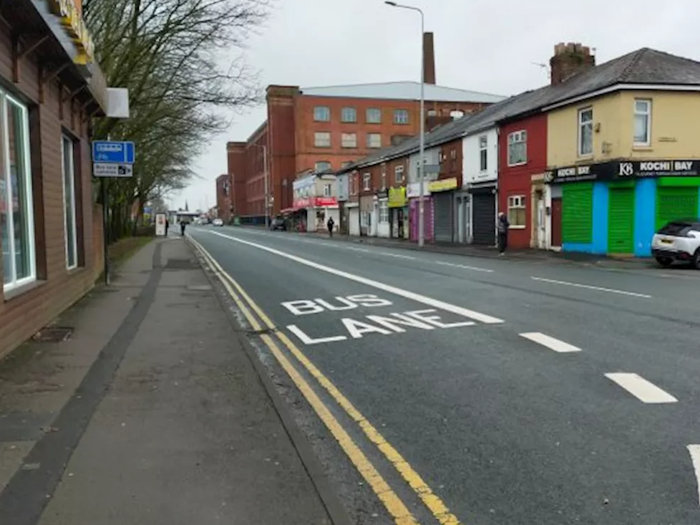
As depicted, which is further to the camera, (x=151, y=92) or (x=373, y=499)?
(x=151, y=92)

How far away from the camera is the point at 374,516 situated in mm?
3869

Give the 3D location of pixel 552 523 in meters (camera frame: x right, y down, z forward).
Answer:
(1.10, 1.42, 3.69)

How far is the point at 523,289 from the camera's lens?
14747mm

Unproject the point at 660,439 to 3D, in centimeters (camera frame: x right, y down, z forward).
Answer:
(226, 129, 491)

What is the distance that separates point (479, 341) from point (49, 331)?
229 inches

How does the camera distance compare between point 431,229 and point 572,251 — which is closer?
point 572,251

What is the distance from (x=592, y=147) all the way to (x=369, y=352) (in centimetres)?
2081

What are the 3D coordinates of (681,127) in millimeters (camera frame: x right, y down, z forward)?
(12295, -4998, 25033)

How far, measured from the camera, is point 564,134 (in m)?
28.0

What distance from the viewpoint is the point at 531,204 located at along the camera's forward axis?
99.9 feet

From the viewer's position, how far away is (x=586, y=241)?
87.3 feet

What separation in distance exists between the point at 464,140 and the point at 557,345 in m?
30.1

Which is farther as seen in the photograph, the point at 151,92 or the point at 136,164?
the point at 136,164

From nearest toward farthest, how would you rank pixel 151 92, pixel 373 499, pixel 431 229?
1. pixel 373 499
2. pixel 151 92
3. pixel 431 229

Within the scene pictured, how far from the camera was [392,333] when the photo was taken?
9664mm

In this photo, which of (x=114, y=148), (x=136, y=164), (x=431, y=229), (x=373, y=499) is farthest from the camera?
(x=431, y=229)

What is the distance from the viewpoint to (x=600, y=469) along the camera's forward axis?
14.5ft

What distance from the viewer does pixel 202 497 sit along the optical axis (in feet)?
13.5

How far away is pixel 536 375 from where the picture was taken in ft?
22.8

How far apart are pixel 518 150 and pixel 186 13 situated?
53.9 ft

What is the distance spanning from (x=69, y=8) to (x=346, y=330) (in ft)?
18.7

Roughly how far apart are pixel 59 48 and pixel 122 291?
6560 millimetres
